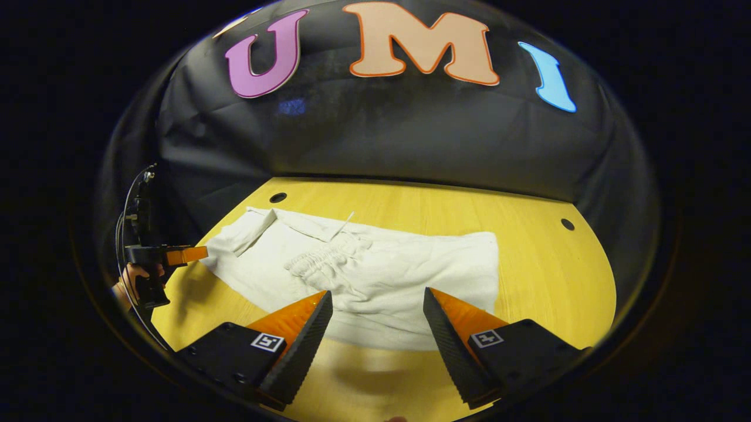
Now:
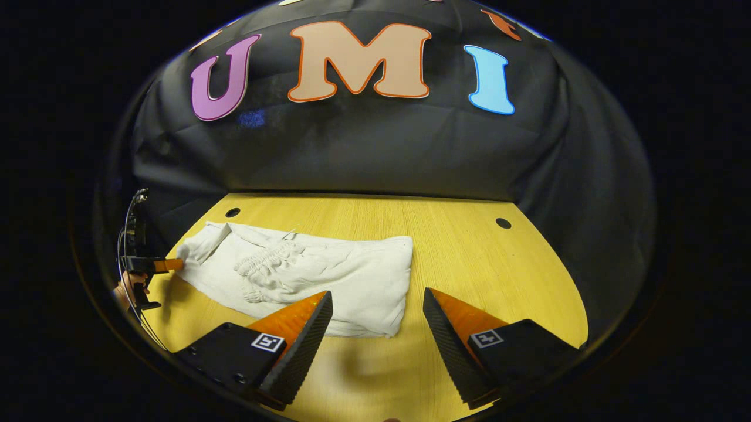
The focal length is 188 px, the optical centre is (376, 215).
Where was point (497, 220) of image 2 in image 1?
[562, 221]
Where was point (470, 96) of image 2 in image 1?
[537, 90]
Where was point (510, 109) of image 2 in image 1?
[572, 107]
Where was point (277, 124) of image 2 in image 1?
[336, 101]
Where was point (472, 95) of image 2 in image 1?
[538, 89]
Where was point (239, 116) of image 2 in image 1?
[289, 92]
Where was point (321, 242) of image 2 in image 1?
[391, 236]
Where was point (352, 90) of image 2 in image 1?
[423, 69]
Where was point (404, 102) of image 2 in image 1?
[475, 88]
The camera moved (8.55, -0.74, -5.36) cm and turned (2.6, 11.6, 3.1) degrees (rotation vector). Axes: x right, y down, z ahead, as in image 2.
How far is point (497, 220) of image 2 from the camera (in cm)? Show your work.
Same point in image 1: (562, 221)
Lens distortion: too large to triangulate
Depth by eye: about 51.3 cm
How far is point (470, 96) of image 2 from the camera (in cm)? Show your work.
Same point in image 1: (537, 90)
Lens distortion: too large to triangulate
Depth by eye: about 38.2 cm
